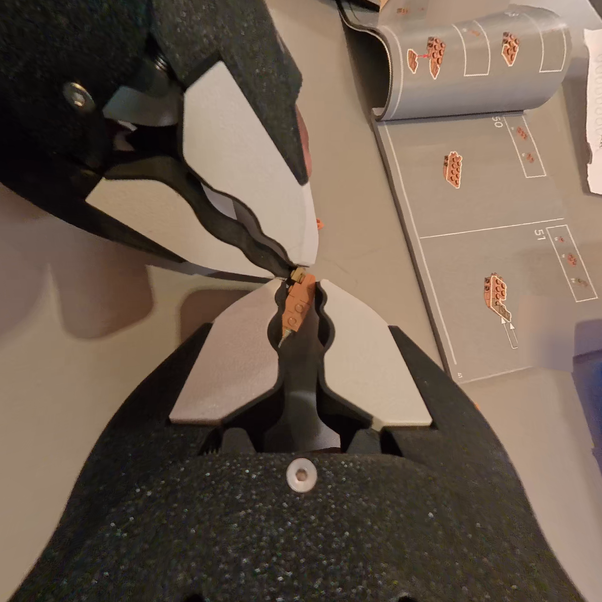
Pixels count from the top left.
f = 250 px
Estimate how far from the lens the spot at pixel 262,400 is. (in centimetres) A rough figure will do. Answer in JSON. Answer: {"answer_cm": 7}
Guess how far the spot at pixel 79,23 is from the lens. (in centimetres) A rough figure will do. Answer in JSON. Answer: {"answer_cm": 5}
Which object has the greater depth, the spot at pixel 412,281 or the spot at pixel 32,200? Answer in JSON. Answer: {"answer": "spot at pixel 412,281"}
What's the as-the-crow-flies distance from the spot at pixel 262,400 to the spot at pixel 312,35? (in centimetres) A rough figure will do. Answer in JSON. Answer: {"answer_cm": 27}
How far is the spot at pixel 525,94 from me, looking through this camera? (in centimetres) A rough figure will do. Answer in JSON. Answer: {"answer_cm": 18}
The spot at pixel 161,428 is how far from the camera? (in centimetres) A rough figure will do. Answer in JSON. Answer: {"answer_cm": 6}
Can you tell if the spot at pixel 312,35 is more than 10 centimetres away from the camera? Answer in JSON. Answer: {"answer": true}
